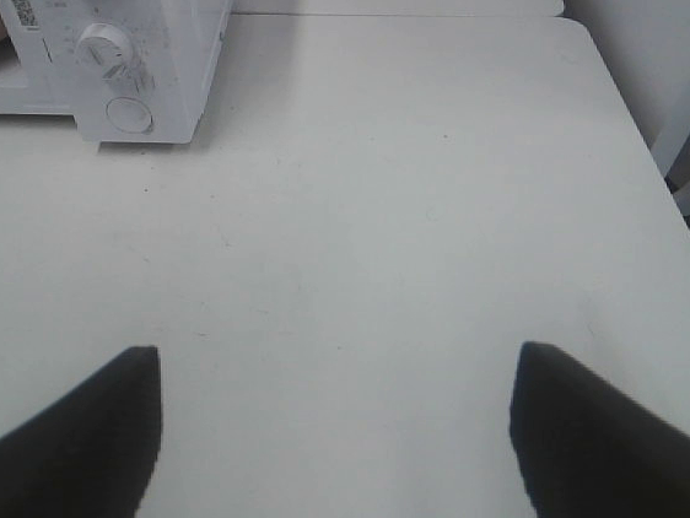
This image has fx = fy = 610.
Input: Nearer to camera: point (199, 476), or point (3, 239)?
Output: point (199, 476)
Input: Nearer to camera: point (300, 340), or point (591, 413)?
Output: point (591, 413)
Input: Nearer to camera: point (107, 405), or point (197, 308)?
Output: point (107, 405)
Input: Find the depth of point (73, 424). Measure in millimeters. Leave out the unit.
Output: 87
